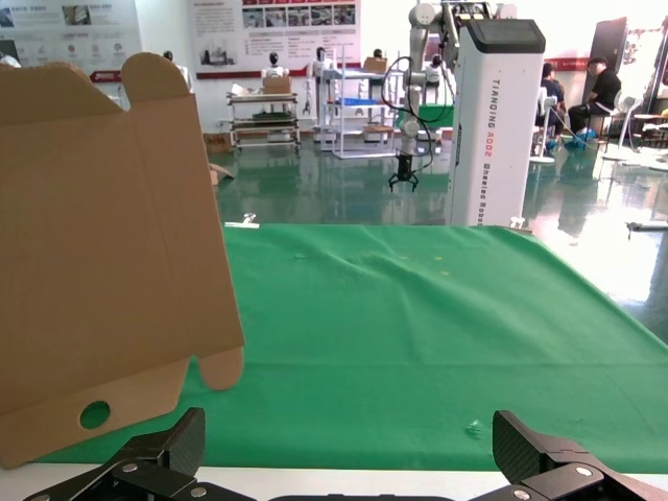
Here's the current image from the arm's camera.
Check which of the point at 165,167 and the point at 248,62 is farther from the camera.
point at 248,62

At what distance from the camera does the holed lid at 105,240 appear in inches? Number only.
11.7

Does the point at 477,201 lie beyond 100 inches of the camera?
no

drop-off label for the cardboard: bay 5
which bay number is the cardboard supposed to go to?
it should go to bay 5.

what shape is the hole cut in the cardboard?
it's a rounded, roughly oval hole.

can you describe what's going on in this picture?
a gripper's two black fingers are at the bottom edge, facing a table covered with a green cloth, with a brown cardboard piece on the left. behind it is a workshop-like room with a shiny green floor, a white robot with an arm, shelves and posters on the wall. a couple of people are sitting over on the right.

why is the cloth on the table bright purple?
the cloth is actually green, not purple.

